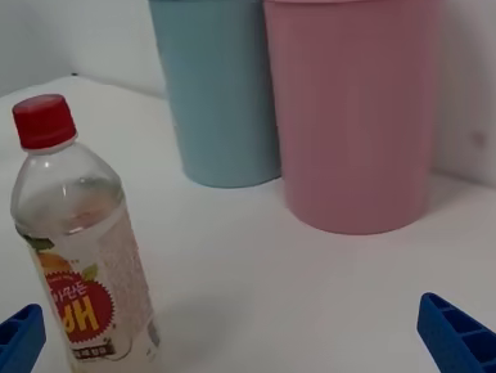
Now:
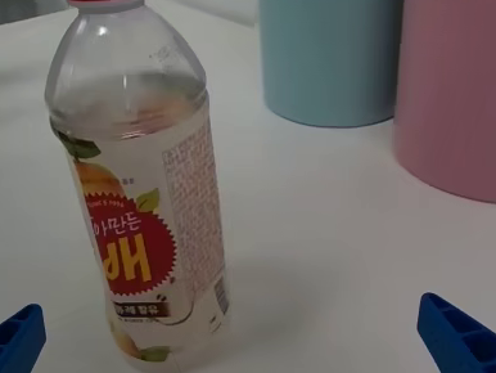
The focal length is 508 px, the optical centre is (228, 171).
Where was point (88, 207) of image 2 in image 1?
[48, 283]
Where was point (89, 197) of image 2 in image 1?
[48, 276]
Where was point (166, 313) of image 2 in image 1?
[112, 351]
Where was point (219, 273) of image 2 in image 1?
[149, 317]
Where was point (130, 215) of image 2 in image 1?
[78, 284]
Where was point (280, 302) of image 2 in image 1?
[201, 333]
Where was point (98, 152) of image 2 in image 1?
[52, 245]
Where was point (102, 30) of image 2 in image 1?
[46, 164]
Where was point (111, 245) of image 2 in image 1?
[67, 307]
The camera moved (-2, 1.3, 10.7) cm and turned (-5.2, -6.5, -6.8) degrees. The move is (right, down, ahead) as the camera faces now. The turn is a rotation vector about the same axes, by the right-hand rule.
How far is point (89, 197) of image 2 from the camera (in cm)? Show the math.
Match in image 1: (48, 276)
Lens distortion: small
Corrected for the turn = (48, 276) rotated by (5.2, 6.5, 6.8) degrees = (104, 208)
Parallax in x = 104 - 89 = 15 px
Pixels from centre = 104 - 228 = -124 px
Depth = (focal length × move right - pixels from centre × move ahead) / parallax = (508 × (-2) - (-124) × 10.7) / 15 = (-1016 - (-1326.8)) / 15 = 310.8 / 15 = 20.7 cm
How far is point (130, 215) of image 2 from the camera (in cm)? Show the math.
Match in image 1: (78, 284)
Lens distortion: small
Corrected for the turn = (78, 284) rotated by (5.2, 6.5, 6.8) degrees = (131, 220)
Parallax in y = 220 - 215 = 5 px, too small to triangulate
Estimated depth ≈ 21.5 cm
